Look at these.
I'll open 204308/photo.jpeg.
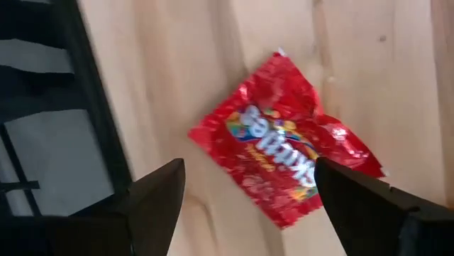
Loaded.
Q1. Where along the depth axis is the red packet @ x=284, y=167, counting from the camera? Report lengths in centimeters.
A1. ~13.1 cm

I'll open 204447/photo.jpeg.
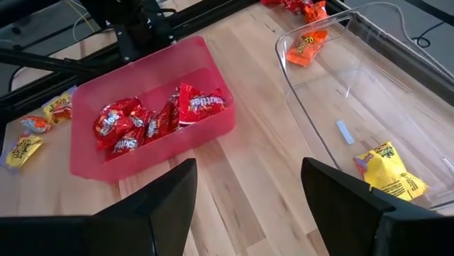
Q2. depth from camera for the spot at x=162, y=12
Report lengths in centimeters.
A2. ~56.4 cm

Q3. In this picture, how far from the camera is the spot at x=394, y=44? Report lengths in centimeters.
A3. ~38.5 cm

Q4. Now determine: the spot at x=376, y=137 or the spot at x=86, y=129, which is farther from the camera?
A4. the spot at x=86, y=129

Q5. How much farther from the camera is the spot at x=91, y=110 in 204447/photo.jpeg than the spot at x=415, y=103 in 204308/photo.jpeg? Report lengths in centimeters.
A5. 31.5 cm

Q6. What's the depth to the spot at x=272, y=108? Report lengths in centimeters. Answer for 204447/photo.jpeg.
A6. ~38.7 cm

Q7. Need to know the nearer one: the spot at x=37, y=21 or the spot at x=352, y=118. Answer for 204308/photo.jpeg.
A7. the spot at x=352, y=118

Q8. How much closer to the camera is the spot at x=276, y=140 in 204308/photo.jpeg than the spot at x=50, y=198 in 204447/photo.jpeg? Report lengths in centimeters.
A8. 25.5 cm

